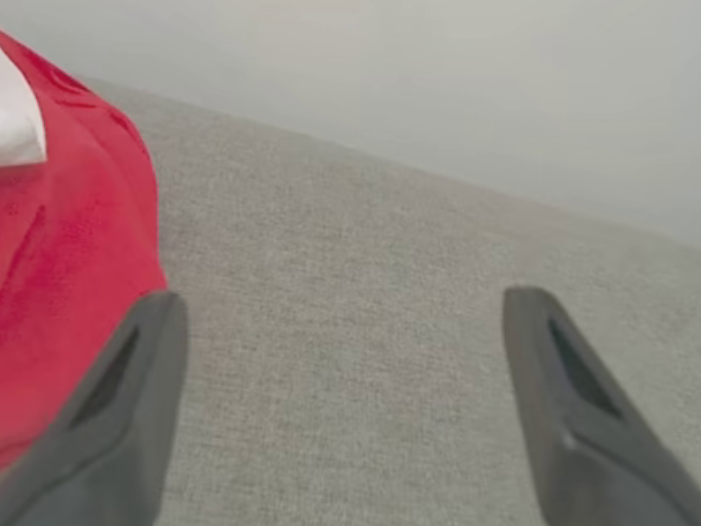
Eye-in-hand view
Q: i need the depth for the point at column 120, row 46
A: 584 millimetres
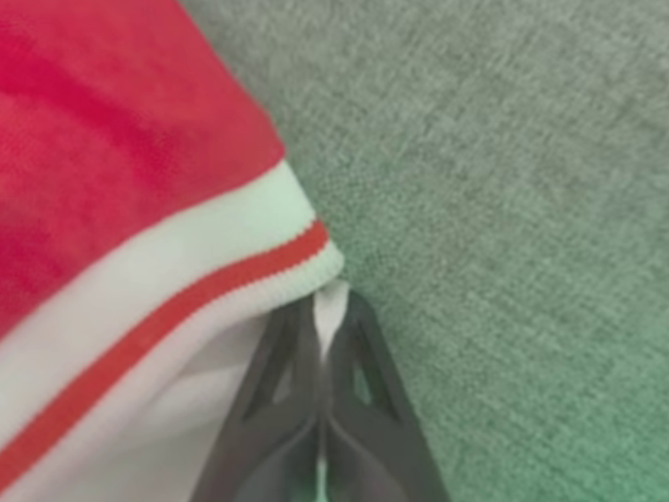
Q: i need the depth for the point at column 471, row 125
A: 93 millimetres
